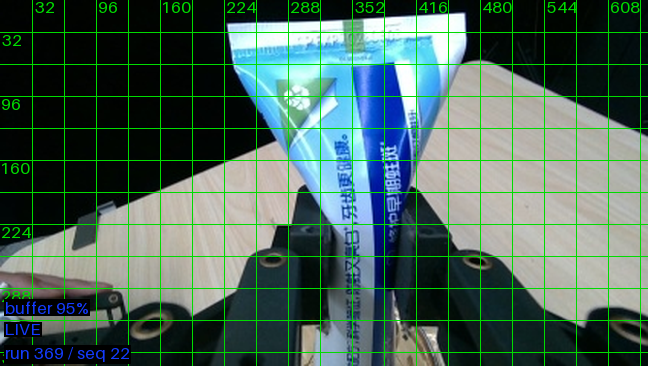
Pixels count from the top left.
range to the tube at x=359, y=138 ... 80 mm
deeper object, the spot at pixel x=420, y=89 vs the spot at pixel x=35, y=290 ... the spot at pixel x=35, y=290
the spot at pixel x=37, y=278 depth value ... 197 mm
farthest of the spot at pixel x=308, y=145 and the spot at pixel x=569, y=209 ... the spot at pixel x=569, y=209
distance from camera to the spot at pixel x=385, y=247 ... 83 mm
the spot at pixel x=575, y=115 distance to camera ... 332 mm
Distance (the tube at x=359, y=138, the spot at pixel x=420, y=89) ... 20 mm
